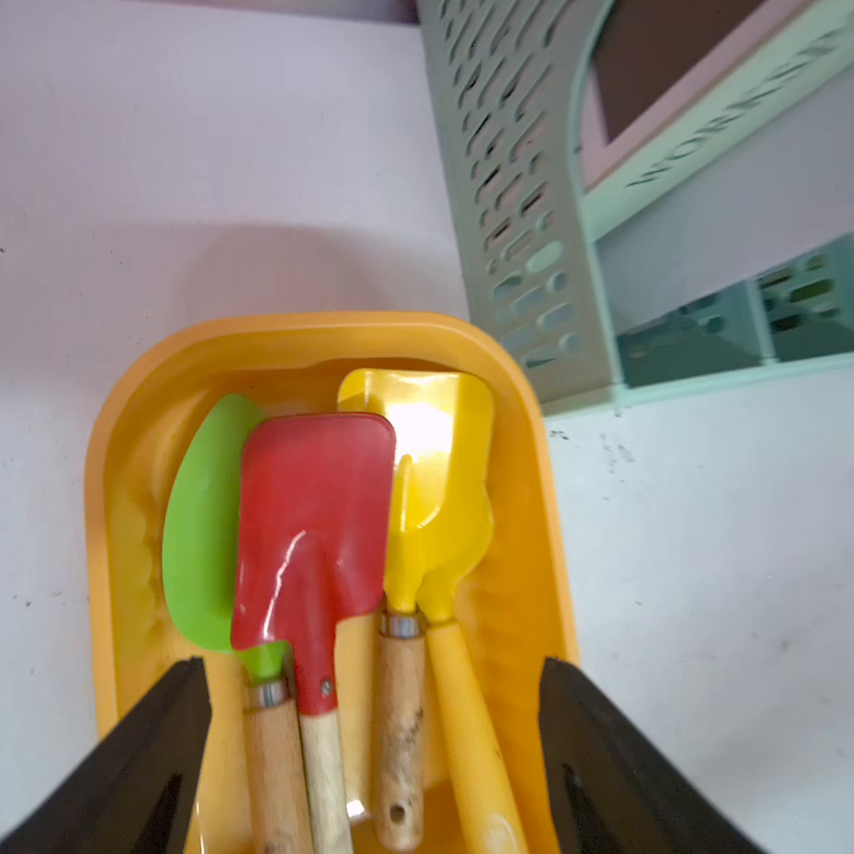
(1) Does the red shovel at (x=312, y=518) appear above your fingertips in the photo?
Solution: Yes.
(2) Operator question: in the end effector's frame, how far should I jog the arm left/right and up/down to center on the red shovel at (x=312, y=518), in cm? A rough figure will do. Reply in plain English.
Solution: Aligning the claw with the red shovel at (x=312, y=518) in the end effector's frame takes 2 cm left and 3 cm down.
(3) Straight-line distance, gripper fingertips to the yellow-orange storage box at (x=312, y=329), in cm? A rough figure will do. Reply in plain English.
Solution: The distance separating the yellow-orange storage box at (x=312, y=329) from the fingertips is 11 cm.
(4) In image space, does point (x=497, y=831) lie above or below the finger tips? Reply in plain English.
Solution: In the picture, point (x=497, y=831) is below the finger tips.
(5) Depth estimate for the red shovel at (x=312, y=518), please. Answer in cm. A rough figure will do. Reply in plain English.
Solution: The distance from the camera to the red shovel at (x=312, y=518) is 18 cm.
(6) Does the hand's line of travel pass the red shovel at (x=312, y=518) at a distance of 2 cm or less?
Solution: no
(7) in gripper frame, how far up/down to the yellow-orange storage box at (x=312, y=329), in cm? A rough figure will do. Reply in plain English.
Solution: The TCP, moving up or down in the end effector's frame to center on the yellow-orange storage box at (x=312, y=329), needs to go 4 cm up.
